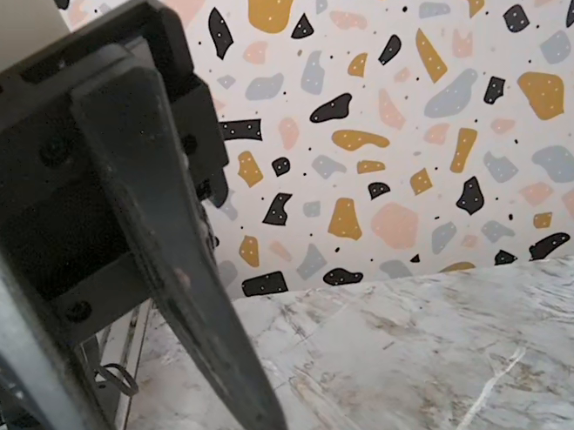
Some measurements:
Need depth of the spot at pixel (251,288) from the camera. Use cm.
77.0 centimeters

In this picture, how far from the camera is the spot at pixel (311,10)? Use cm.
67.6 centimeters

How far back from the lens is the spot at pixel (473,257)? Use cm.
78.6 centimeters

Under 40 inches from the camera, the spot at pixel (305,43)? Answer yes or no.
Yes

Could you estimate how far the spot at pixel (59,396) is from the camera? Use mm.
93 millimeters

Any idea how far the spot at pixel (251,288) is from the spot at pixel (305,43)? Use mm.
290 millimeters

